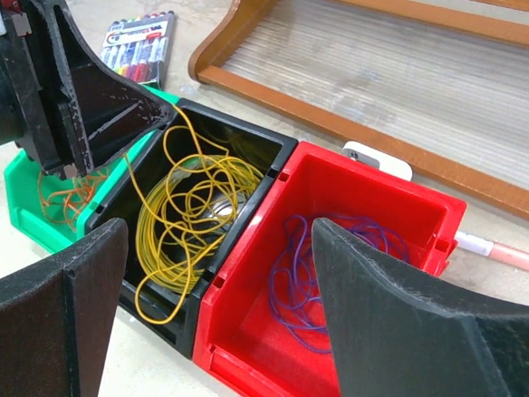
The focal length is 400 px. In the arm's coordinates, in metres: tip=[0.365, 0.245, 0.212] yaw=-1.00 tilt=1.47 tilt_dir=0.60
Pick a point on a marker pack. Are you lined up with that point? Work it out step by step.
Marker pack: pixel (139, 36)
Where the gripper would land if it went straight down: (288, 335)
Gap right in the image: about -0.161 m
Gap up in the image: about 0.385 m
Image right, in the arm's axes = (cos(yaw), sin(yaw)) = (cos(-1.00), sin(-1.00)) = (0.540, -0.841)
Image up, in the arm's axes = (-sin(yaw), cos(yaw)) = (0.841, 0.540)
Move = gap right * image right + gap up * image up = -0.161 * (0.540, -0.841) + 0.385 * (0.841, 0.540) = (0.237, 0.343) m
Goal = tip + move = (0.365, 0.245) + (0.237, 0.343) = (0.602, 0.588) m
Length of the move = sqrt(0.237^2 + 0.343^2) = 0.417 m
Lined up (within 0.02 m)? 0.417 >= 0.02, so no
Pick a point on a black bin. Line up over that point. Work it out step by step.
Black bin: pixel (259, 145)
Where the gripper would land if it went straight down: (288, 335)
Gap right in the image: about -0.002 m
Gap up in the image: about 0.137 m
Image right, in the arm's axes = (cos(yaw), sin(yaw)) = (cos(-1.00), sin(-1.00)) = (0.540, -0.841)
Image up, in the arm's axes = (-sin(yaw), cos(yaw)) = (0.841, 0.540)
Move = gap right * image right + gap up * image up = -0.002 * (0.540, -0.841) + 0.137 * (0.841, 0.540) = (0.114, 0.076) m
Goal = tip + move = (0.365, 0.245) + (0.114, 0.076) = (0.479, 0.321) m
Length of the move = sqrt(0.114^2 + 0.076^2) = 0.137 m
Lined up already (within 0.02 m)? 0.137 >= 0.02, so no
